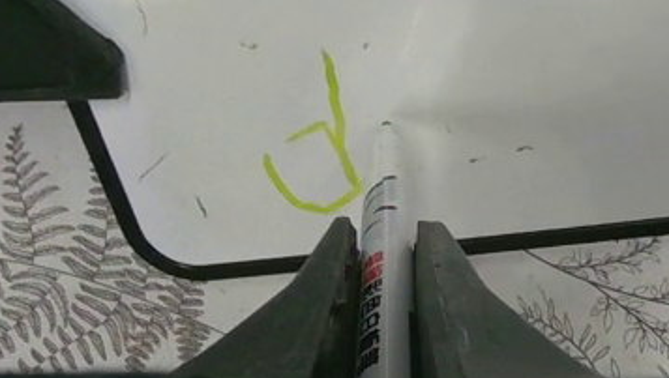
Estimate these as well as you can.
<question>Give the depth of pixel (611, 219) relative to the camera. No need to be exact.</question>
<answer>22 centimetres.</answer>
<question>Give the depth of the marker at (381, 283) relative to the camera. No need to be exact.</question>
<answer>13 centimetres.</answer>
<question>Give the depth of pixel (435, 247) relative to the camera. No need to be exact.</question>
<answer>13 centimetres.</answer>
<question>Give the depth of pixel (358, 274) relative to the camera. No need to be exact.</question>
<answer>13 centimetres.</answer>
